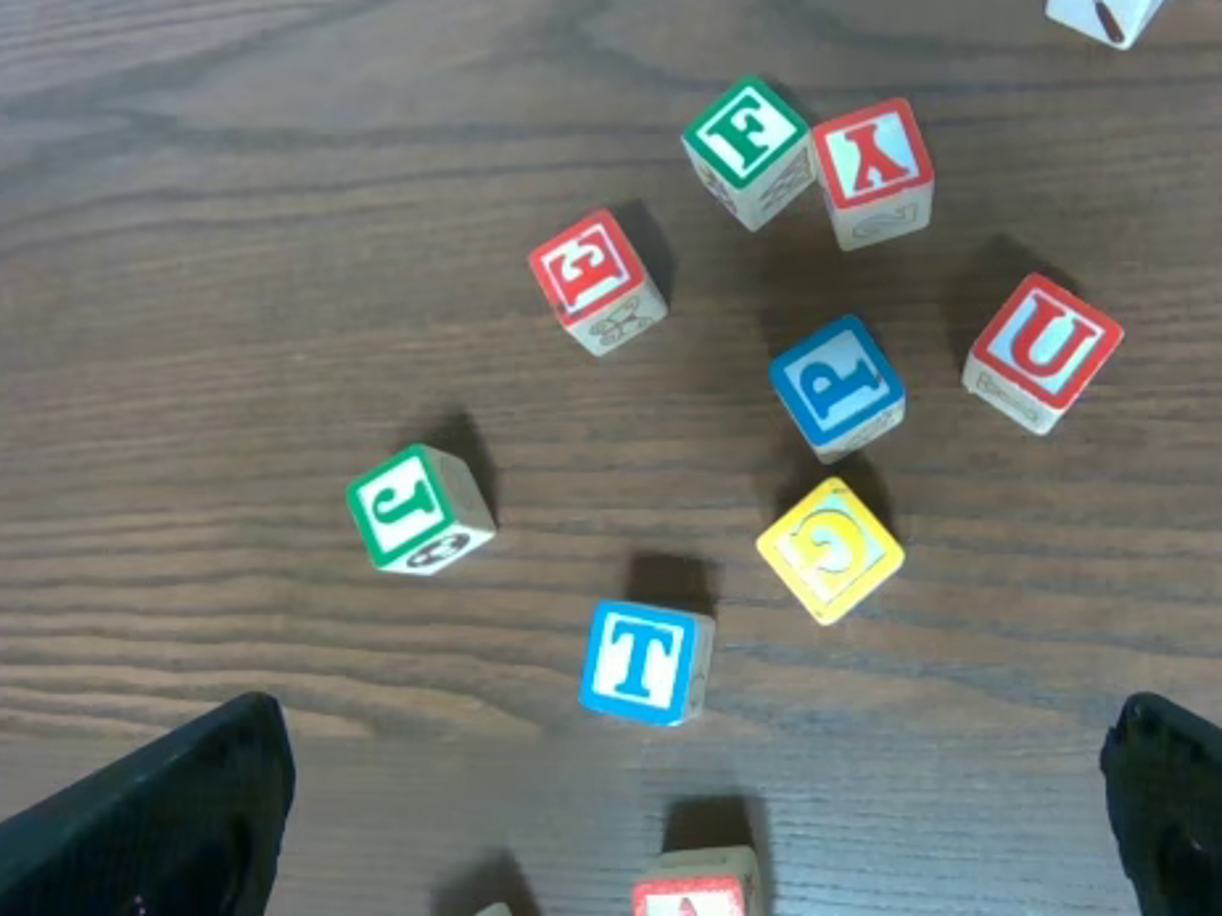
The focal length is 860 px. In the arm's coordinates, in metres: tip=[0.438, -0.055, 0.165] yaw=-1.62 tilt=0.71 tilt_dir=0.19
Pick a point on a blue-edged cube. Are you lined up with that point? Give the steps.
Blue-edged cube: at (837, 386)
Spot straight below the gripper: (796, 683)
Offset right in the picture ≈ 0.016 m
Offset up in the picture ≈ 0.082 m
Picture right, in the arm's axes = (cos(yaw), sin(yaw)) = (cos(-1.62), sin(-1.62)) = (-0.049, -0.999)
Picture up, in the arm's axes = (-sin(yaw), cos(yaw)) = (0.999, -0.049)
Move = offset right · picture right + offset up · picture up = 0.016 · (-0.049, -0.999) + 0.082 · (0.999, -0.049) = (0.081, -0.020) m
Goal = tip + move = (0.438, -0.055) + (0.081, -0.020) = (0.519, -0.075) m
Length of the move = √(0.081² + (-0.020)²) = 0.083 m
Lined up (within 0.02 m)? 0.083 ≥ 0.02, so no
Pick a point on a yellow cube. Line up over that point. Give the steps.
Yellow cube: at (832, 550)
Spot straight below the gripper: (796, 683)
Offset right in the picture ≈ 0.013 m
Offset up in the picture ≈ 0.037 m
Picture right, in the arm's axes = (cos(yaw), sin(yaw)) = (cos(-1.62), sin(-1.62)) = (-0.049, -0.999)
Picture up, in the arm's axes = (-sin(yaw), cos(yaw)) = (0.999, -0.049)
Move = offset right · picture right + offset up · picture up = 0.013 · (-0.049, -0.999) + 0.037 · (0.999, -0.049) = (0.036, -0.015) m
Goal = tip + move = (0.438, -0.055) + (0.036, -0.015) = (0.474, -0.070) m
Length of the move = √(0.036² + (-0.015)²) = 0.039 m
Lined up already (within 0.02 m)? 0.039 ≥ 0.02, so no
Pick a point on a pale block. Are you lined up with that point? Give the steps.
Pale block: at (1115, 3)
Spot straight below the gripper: (796, 683)
Offset right in the picture ≈ 0.103 m
Offset up in the picture ≈ 0.201 m
Picture right, in the arm's axes = (cos(yaw), sin(yaw)) = (cos(-1.62), sin(-1.62)) = (-0.049, -0.999)
Picture up, in the arm's axes = (-sin(yaw), cos(yaw)) = (0.999, -0.049)
Move = offset right · picture right + offset up · picture up = 0.103 · (-0.049, -0.999) + 0.201 · (0.999, -0.049) = (0.196, -0.113) m
Goal = tip + move = (0.438, -0.055) + (0.196, -0.113) = (0.634, -0.168) m
Length of the move = √(0.196² + (-0.113)²) = 0.226 m
Lined up (within 0.02 m)? 0.226 ≥ 0.02, so no
